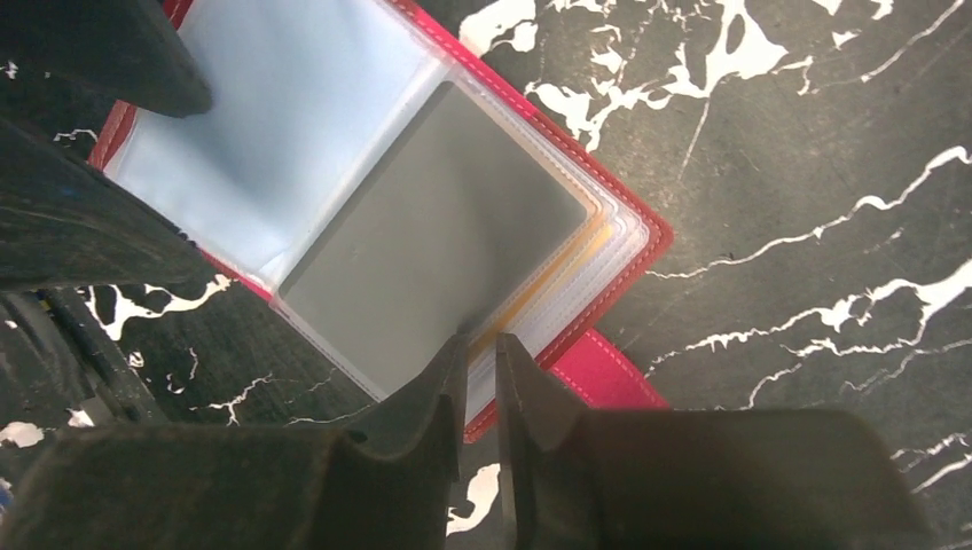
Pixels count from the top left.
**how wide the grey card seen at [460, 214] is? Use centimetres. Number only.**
5.7

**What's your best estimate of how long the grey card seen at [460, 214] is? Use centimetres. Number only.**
9.3

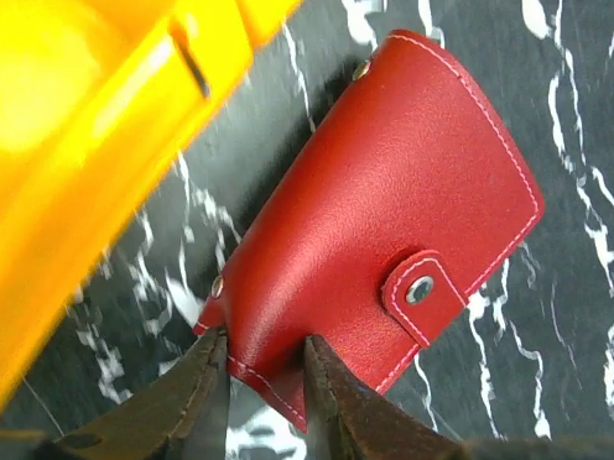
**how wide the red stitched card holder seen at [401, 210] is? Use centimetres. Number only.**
6.6

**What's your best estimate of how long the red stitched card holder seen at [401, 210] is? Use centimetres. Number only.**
10.3

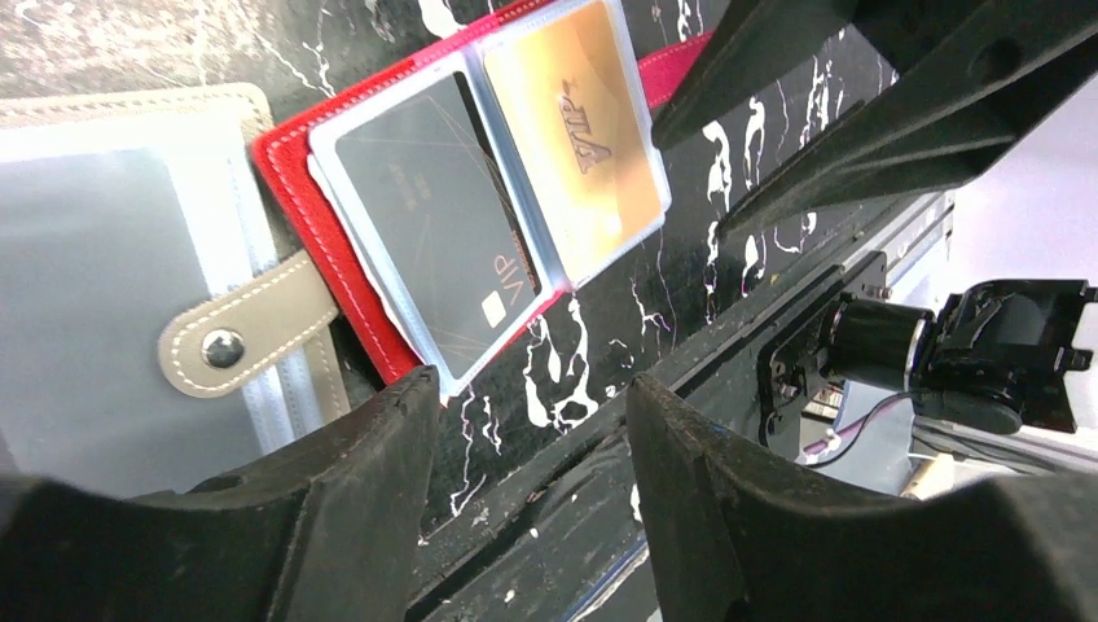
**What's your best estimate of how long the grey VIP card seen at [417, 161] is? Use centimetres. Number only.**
8.4

